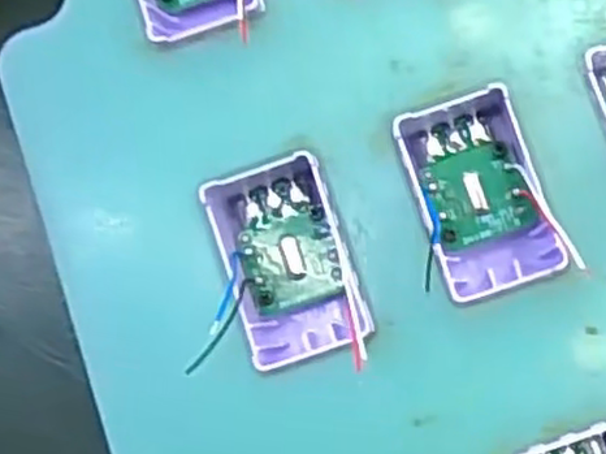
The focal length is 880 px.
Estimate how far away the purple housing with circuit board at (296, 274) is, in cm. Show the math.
Opposite edges: (289, 154), (360, 363)
True span: about 3.6 cm
Apparent span = sqrt((360 - 289)^2 + (363 - 154)^2) = 221 px
Depth = focal length * true span / apparent span = 880 * 3.6 / 221 = 14.3 cm
